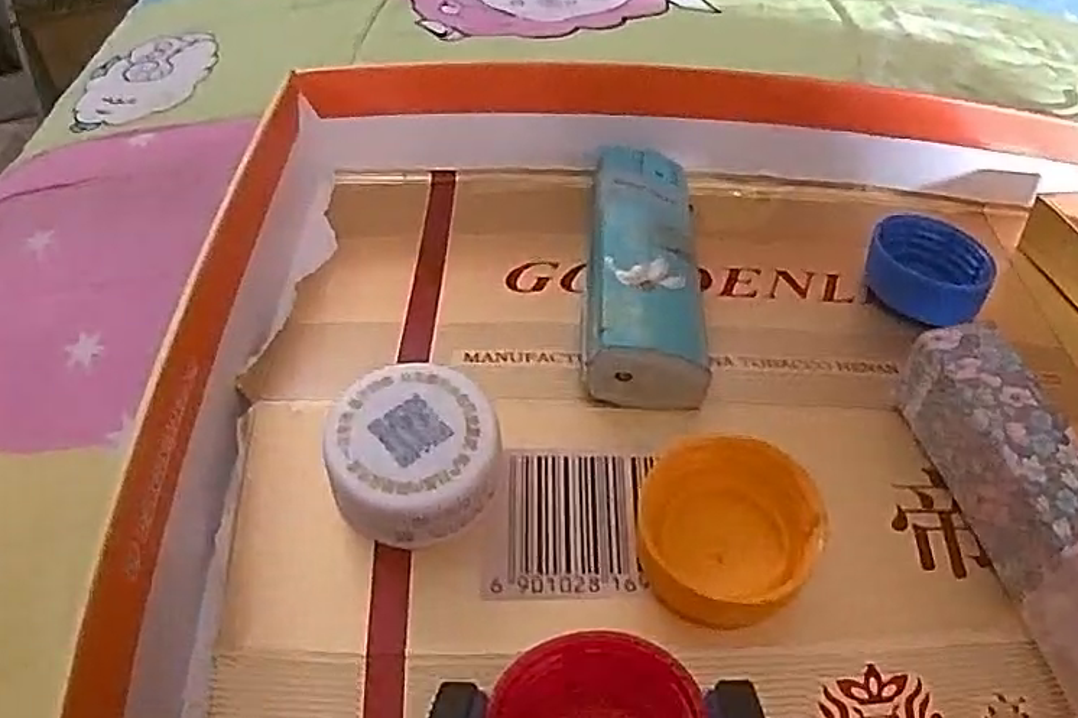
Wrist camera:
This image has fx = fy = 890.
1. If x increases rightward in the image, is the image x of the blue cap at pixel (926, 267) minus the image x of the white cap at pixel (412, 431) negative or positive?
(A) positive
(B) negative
A
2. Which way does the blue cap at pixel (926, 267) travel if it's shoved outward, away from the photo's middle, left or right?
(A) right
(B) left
A
